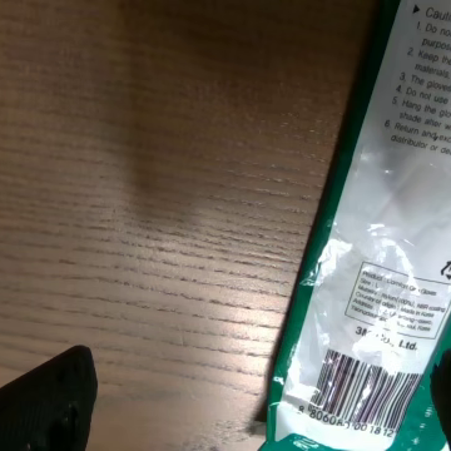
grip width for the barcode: 0.04 m
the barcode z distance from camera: 0.16 m
